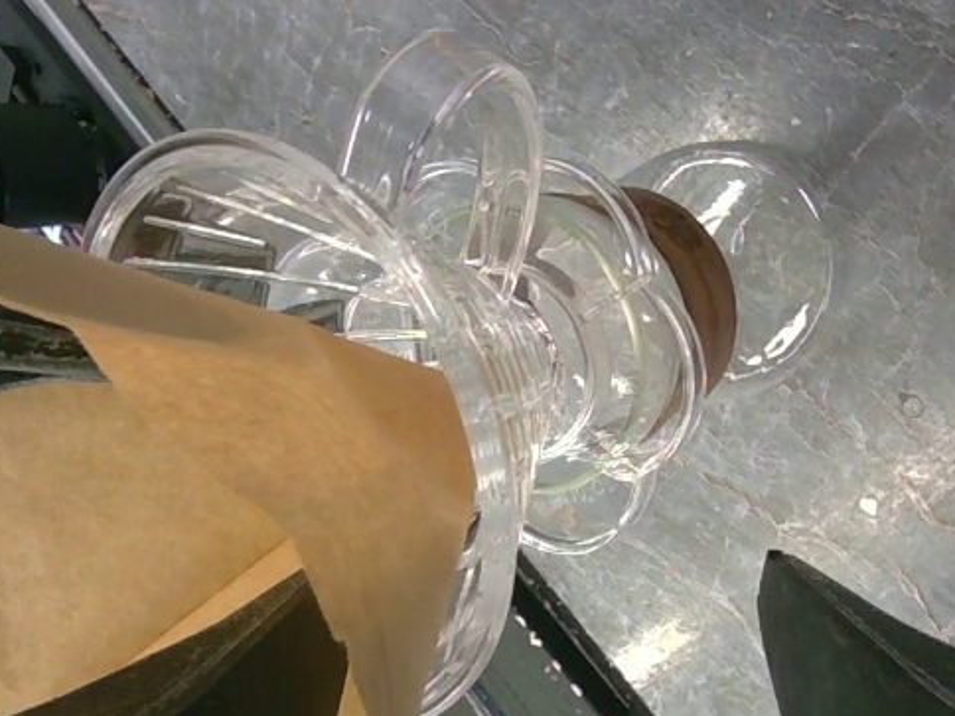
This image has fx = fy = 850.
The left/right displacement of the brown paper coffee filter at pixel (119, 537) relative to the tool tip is 80 millimetres to the left.
